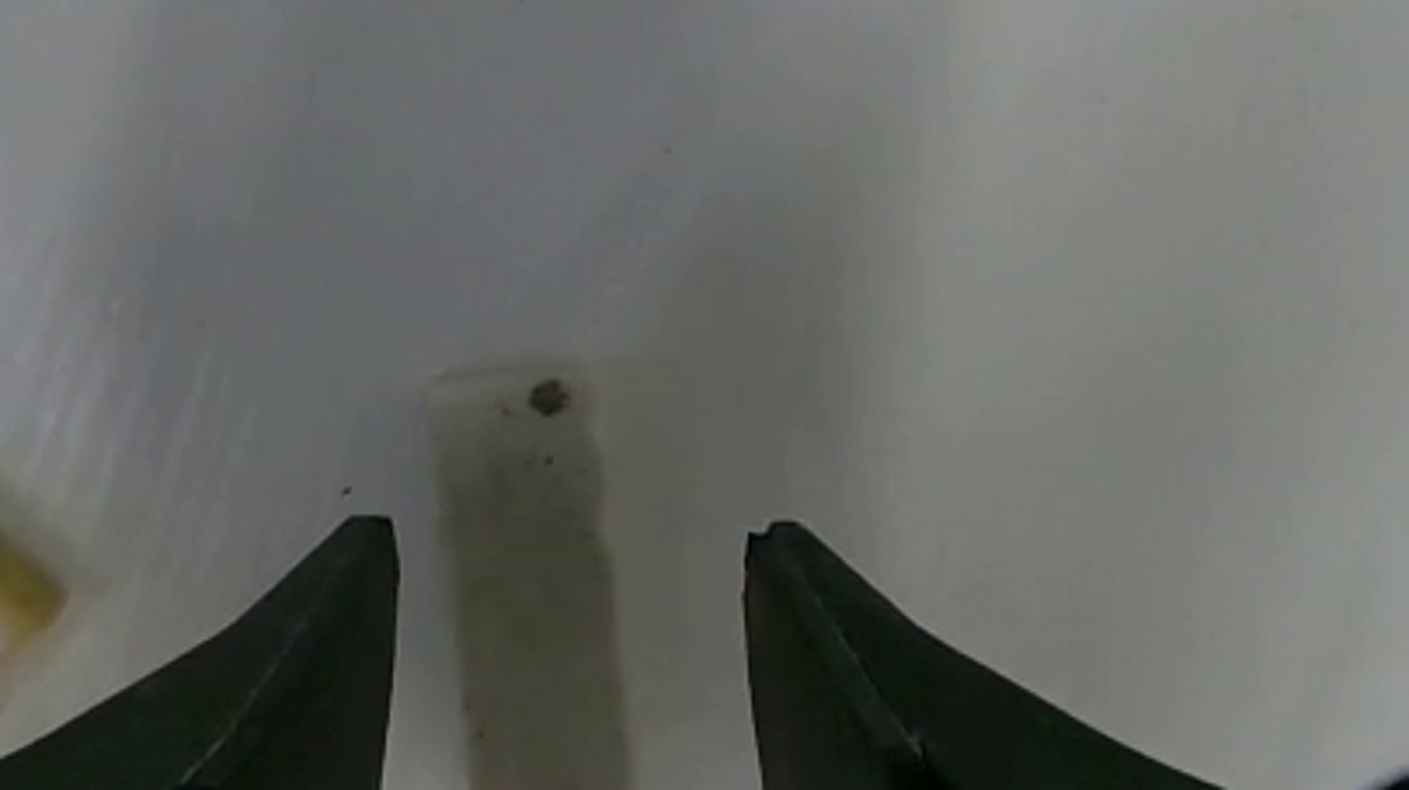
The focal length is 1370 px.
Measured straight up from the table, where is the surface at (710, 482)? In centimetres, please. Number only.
0.0

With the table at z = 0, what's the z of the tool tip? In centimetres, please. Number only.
2.2

